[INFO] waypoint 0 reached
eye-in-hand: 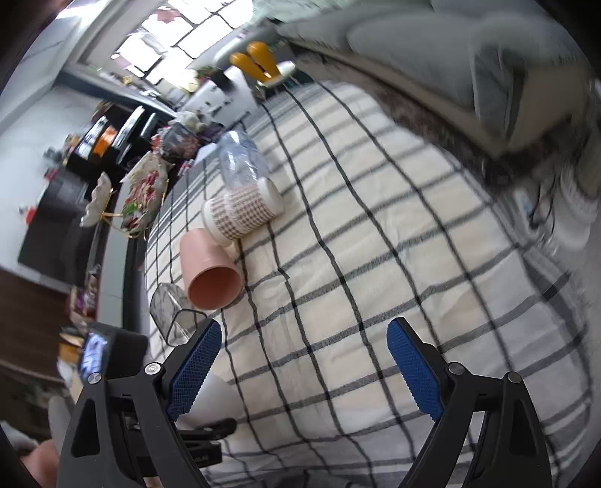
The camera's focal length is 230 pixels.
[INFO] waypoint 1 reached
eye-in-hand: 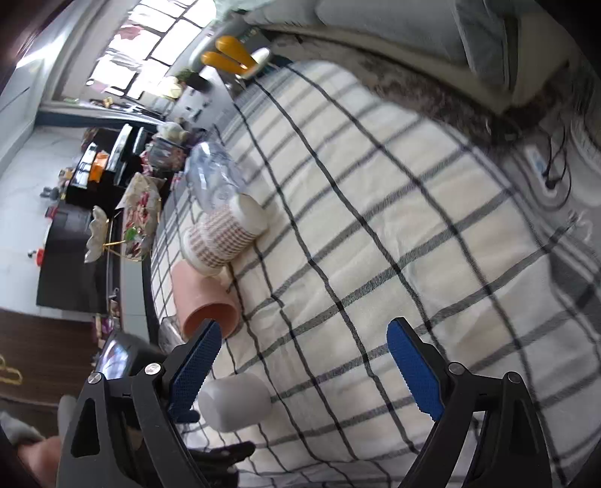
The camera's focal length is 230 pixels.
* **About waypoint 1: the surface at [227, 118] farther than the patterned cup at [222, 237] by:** 14.1 cm
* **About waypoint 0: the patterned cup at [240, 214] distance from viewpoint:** 26.7 cm
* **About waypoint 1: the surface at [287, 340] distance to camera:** 22.4 cm
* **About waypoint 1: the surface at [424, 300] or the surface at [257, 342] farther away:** the surface at [257, 342]
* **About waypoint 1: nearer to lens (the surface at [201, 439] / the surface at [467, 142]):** the surface at [467, 142]
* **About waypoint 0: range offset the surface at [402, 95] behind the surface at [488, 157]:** 27.7 cm
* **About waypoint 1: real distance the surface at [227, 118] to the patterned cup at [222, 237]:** 29.4 cm
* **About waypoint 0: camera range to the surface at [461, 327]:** 16.1 cm
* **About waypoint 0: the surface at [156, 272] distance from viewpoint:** 42.8 cm
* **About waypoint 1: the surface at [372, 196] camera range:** 19.3 cm
